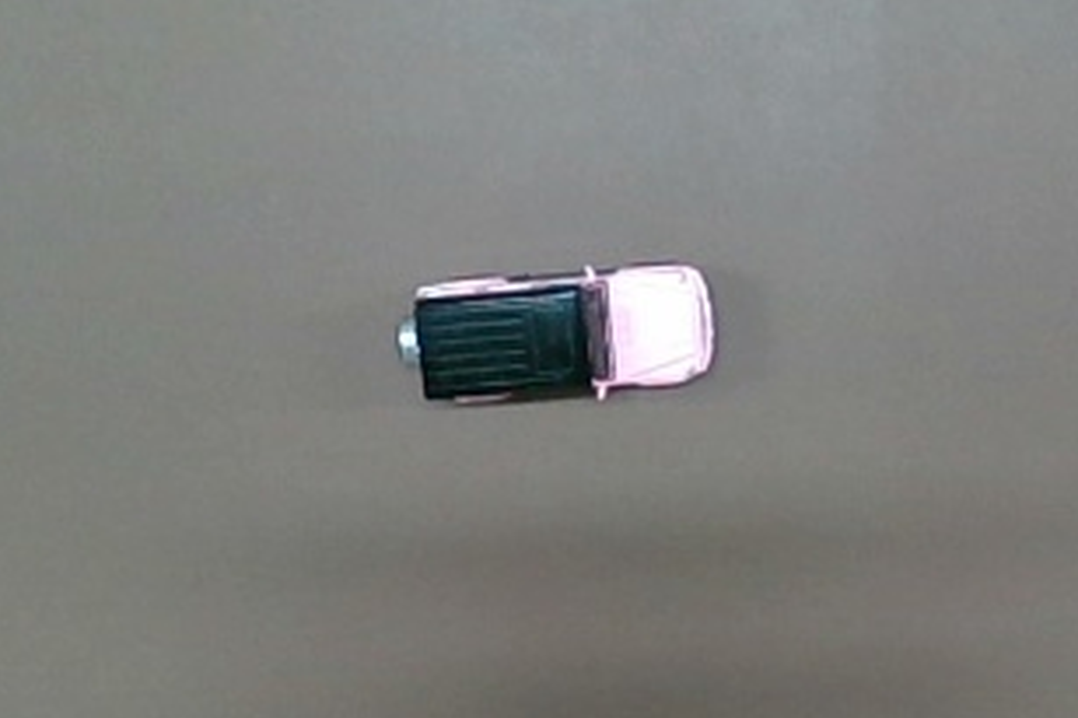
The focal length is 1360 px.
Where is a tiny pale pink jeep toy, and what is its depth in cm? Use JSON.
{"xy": [586, 330], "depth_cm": 56.6}
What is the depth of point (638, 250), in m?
0.604
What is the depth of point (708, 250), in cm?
60.3
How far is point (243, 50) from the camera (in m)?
0.589
